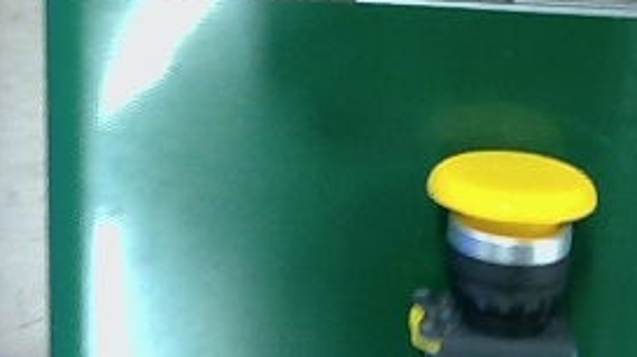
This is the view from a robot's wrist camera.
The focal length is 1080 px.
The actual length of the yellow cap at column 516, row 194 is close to 4.2 cm.
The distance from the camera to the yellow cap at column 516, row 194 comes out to 26.3 cm.
